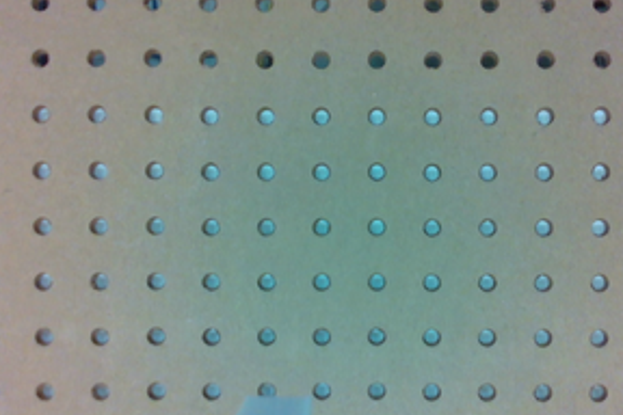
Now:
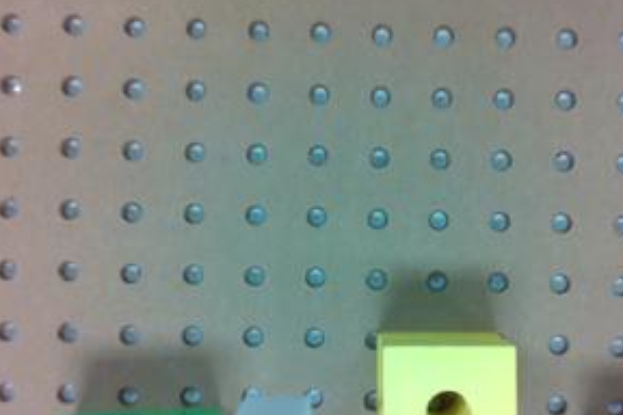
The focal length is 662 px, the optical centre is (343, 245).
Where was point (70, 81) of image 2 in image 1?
[156, 386]
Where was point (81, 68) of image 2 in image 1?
[165, 374]
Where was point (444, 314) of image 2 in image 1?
out of view
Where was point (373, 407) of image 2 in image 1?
out of view
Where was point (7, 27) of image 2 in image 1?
[98, 340]
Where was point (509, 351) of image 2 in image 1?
out of view
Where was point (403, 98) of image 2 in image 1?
[451, 393]
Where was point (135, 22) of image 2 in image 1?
[212, 333]
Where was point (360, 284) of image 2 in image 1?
out of view
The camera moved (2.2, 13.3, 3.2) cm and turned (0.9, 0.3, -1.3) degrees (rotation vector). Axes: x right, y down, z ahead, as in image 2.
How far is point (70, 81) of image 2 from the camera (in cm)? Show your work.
In image 1: (156, 386)
Lens distortion: small
Without the rotation = (156, 386) rotated by (-0.9, -0.3, 1.3) degrees = (148, 393)
Shift in y = 393 − 81 = 312 px
Pixels from centre = 393 − 245 = 148 px
Depth = (focal length × move down − pixels from centre × move ahead) / shift = (662 × 13.3 − 148 × 3.2) / 312 = (8804.6 − 473.6) / 312 = 8331 / 312 = 26.7 cm
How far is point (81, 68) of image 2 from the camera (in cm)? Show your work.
In image 1: (165, 374)
Lens distortion: small
Without the rotation = (165, 374) rotated by (-0.9, -0.3, 1.3) degrees = (158, 381)
Shift in y = 381 − 68 = 313 px
Pixels from centre = 381 − 245 = 136 px
Depth = (focal length × move down − pixels from centre × move ahead) / shift = (662 × 13.3 − 136 × 3.2) / 313 = (8804.6 − 435.2) / 313 = 8369.4 / 313 = 26.7 cm
